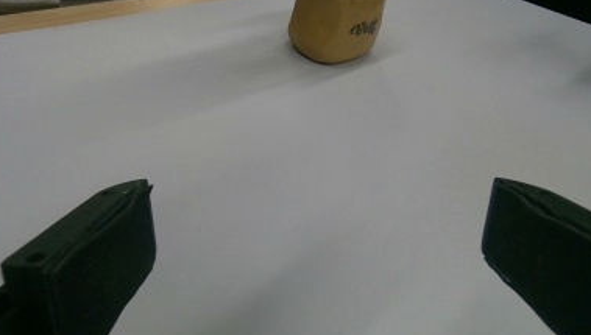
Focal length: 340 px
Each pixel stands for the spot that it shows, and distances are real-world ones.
Input: How far is it from point (384, 137) over to point (527, 326)? No need to be exact.
Output: Just about 0.13 m.
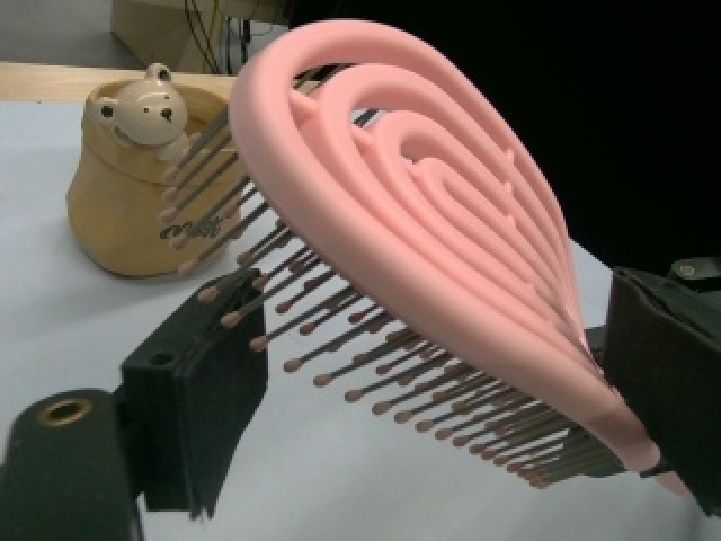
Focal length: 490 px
Input: How far is it from point (449, 102) over to point (699, 273)? No need to be exact.
Output: Just about 0.13 m.
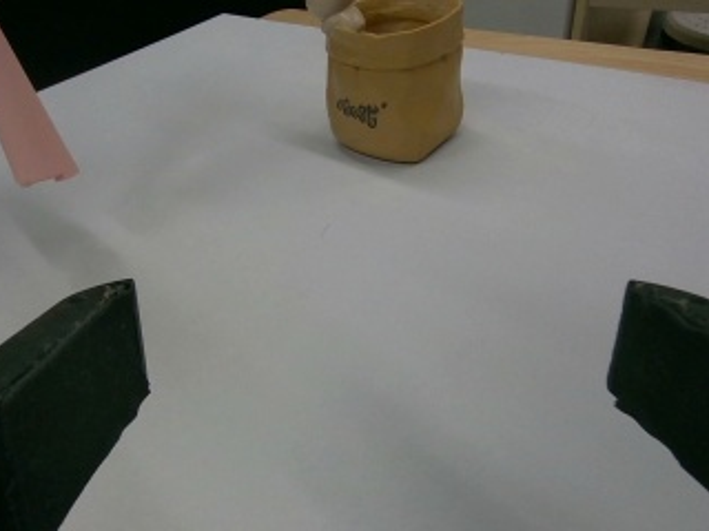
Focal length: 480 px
Input: How far is it from point (9, 412) over to point (49, 198)? No need to be exact.
Output: Just about 0.33 m.
